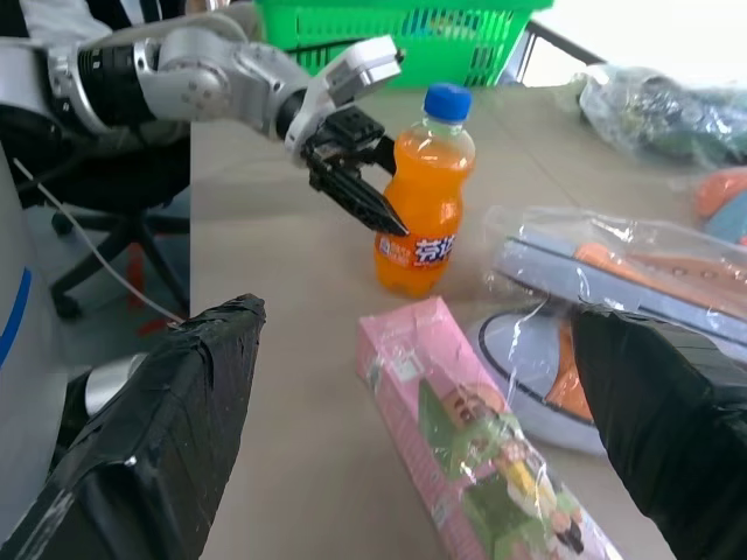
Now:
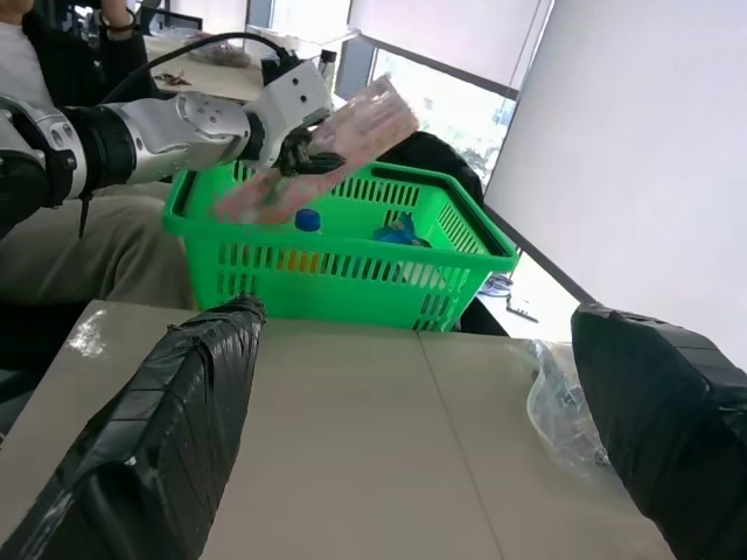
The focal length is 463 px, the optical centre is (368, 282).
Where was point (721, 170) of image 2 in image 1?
out of view
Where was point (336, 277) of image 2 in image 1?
[398, 37]
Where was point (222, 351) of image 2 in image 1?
on the gripper
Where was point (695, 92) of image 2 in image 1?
out of view
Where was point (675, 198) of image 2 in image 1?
out of view
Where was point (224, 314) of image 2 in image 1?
on the gripper
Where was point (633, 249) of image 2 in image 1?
out of view
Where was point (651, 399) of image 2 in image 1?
on the gripper
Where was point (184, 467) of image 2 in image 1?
on the gripper
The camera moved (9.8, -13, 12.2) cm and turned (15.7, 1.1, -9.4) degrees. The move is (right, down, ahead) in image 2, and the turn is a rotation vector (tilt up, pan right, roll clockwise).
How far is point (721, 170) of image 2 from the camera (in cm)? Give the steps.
Match in image 1: out of view, so can't triangulate
Depth ≈ 69.4 cm
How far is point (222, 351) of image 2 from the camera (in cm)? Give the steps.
Match in image 1: it moves with the camera, so can't triangulate
Depth ≈ 7.7 cm
